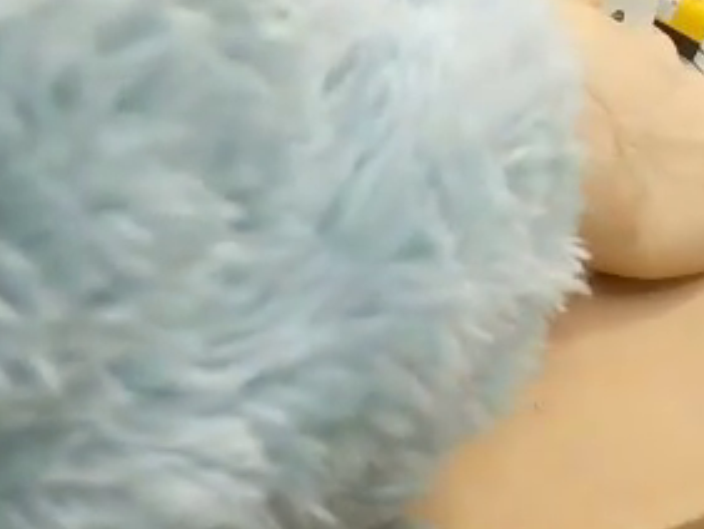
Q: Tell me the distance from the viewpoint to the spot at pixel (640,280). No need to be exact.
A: 9 inches
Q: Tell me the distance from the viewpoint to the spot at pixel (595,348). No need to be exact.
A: 9 inches
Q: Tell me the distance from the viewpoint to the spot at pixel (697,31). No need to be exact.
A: 33 inches
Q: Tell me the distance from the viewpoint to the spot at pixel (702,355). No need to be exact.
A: 9 inches
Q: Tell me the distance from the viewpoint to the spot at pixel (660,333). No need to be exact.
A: 9 inches
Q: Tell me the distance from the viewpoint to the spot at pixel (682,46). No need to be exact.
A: 33 inches
